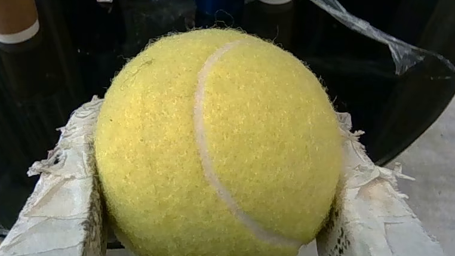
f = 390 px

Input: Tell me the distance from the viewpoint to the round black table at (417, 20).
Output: around 527 mm
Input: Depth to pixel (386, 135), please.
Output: around 400 mm
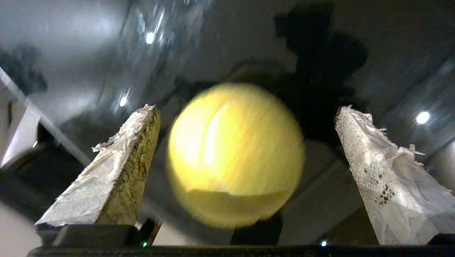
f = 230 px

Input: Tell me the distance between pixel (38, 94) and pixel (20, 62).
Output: around 27 mm
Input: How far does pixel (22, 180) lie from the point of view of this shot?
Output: around 328 mm
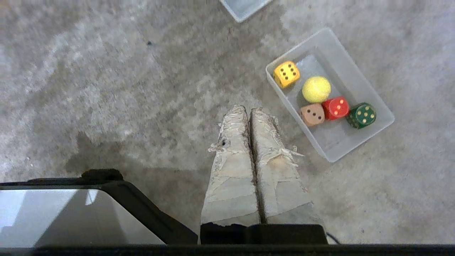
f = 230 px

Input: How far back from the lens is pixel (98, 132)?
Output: around 618 mm
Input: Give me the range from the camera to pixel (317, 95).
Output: around 536 mm
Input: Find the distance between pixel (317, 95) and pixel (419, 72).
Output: around 296 mm
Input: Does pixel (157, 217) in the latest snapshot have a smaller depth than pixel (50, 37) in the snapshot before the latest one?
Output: no
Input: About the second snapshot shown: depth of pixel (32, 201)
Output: around 307 mm
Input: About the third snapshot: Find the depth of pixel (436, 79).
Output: around 582 mm
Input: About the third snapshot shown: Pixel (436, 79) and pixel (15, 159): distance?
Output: around 1146 mm
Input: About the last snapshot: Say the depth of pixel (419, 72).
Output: around 585 mm
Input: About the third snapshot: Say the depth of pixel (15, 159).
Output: around 628 mm
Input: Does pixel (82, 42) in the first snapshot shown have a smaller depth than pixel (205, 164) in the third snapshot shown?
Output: yes
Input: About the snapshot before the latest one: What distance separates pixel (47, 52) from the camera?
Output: around 173 mm
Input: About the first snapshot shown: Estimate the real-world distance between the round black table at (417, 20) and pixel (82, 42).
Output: around 426 mm
